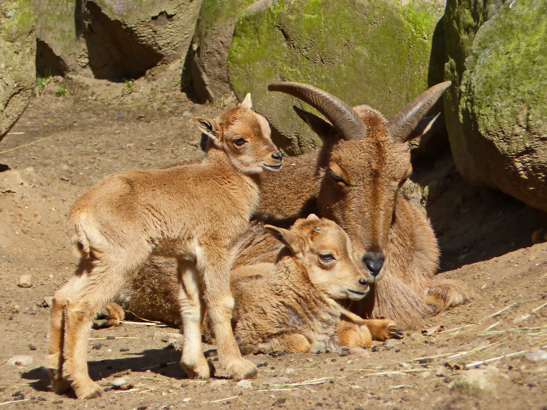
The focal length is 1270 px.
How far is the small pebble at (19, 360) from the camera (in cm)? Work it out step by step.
Endpoints: (7, 360), (33, 360)
Physical size ≈ 23.0 cm
Size in pixels = 33 - 7 = 26 px
Distance from the camera = focal length * physical size / size in pixels = 1270 * 23.0 / 26 = 1123.5 cm
